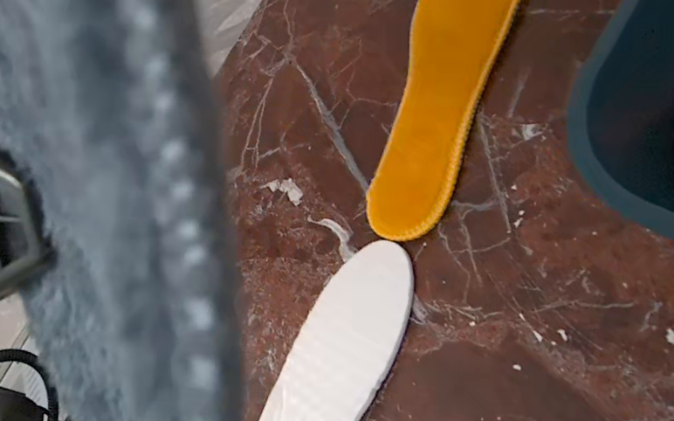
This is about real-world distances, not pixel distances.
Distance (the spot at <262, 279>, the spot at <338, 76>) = 0.168 m.
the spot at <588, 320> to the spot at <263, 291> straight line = 0.222 m.
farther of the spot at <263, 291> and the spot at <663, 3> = The spot at <263, 291>.
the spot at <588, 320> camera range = 0.311 m.
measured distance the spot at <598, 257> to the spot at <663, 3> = 0.109 m.
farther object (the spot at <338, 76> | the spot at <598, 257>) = The spot at <338, 76>.
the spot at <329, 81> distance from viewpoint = 0.503 m.
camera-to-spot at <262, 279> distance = 0.462 m.
